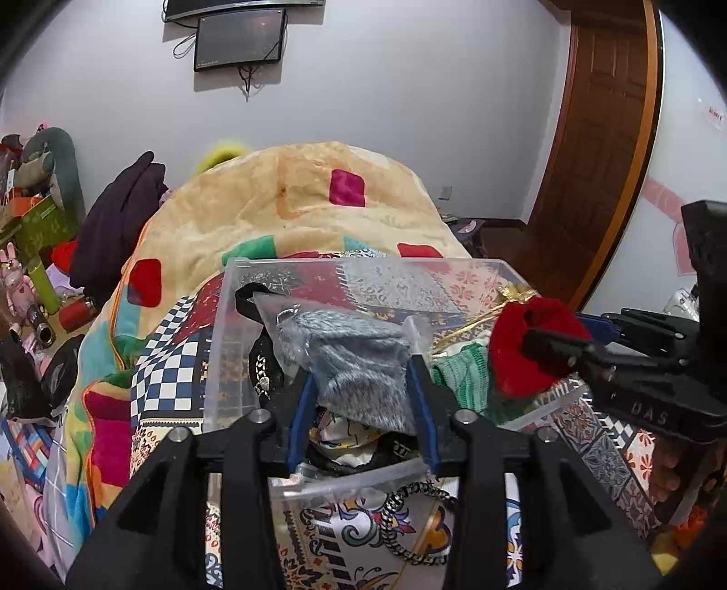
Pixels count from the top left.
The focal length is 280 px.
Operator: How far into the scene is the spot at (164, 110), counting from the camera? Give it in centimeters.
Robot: 84.0 cm
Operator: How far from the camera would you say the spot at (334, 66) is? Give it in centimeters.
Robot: 99.9 cm
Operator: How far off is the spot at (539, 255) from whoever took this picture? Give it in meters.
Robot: 1.782 m
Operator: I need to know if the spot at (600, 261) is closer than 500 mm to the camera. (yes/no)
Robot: No
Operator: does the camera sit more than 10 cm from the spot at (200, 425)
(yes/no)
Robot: Yes
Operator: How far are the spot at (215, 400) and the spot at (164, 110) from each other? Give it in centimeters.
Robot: 146.0 cm
